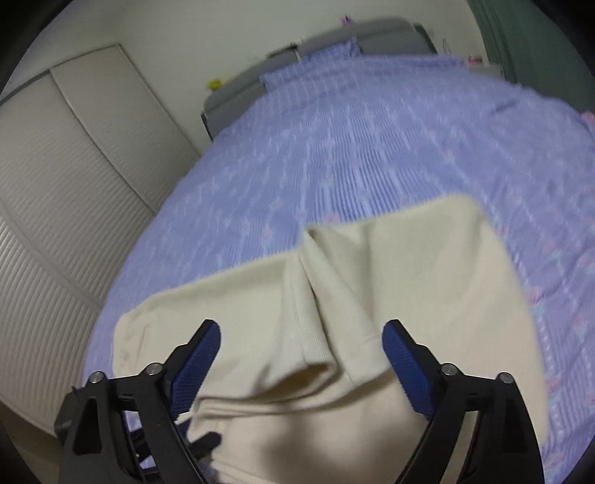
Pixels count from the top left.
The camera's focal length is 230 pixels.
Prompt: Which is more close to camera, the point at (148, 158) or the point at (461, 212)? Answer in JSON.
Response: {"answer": "point at (461, 212)"}

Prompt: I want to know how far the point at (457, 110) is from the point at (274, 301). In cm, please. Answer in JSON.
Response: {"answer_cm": 53.4}

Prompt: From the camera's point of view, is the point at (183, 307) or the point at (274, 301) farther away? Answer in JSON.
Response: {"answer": "point at (183, 307)"}

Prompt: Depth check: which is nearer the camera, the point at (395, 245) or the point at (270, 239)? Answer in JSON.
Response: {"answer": "point at (395, 245)"}

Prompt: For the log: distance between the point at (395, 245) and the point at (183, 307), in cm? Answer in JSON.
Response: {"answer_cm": 32.6}

